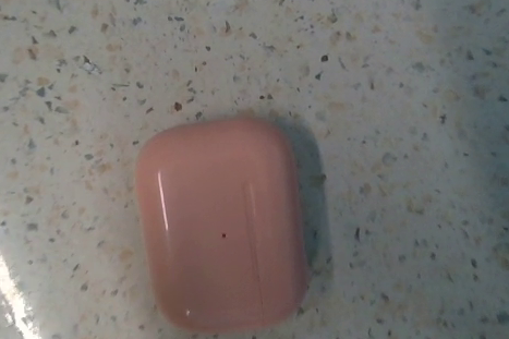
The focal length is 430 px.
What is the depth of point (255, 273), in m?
0.115
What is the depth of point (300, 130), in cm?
12.9
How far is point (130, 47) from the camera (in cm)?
12.3
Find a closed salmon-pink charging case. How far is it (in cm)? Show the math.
Pixel: (222, 225)
Endpoints: (208, 121), (235, 329)
Span in pixels = √((235 − 208)² + (329 − 121)²) = 210 px
True span ≈ 5.7 cm
Depth = focal length × true span / span in pixels = 430 × 5.7 / 210 = 11.7 cm
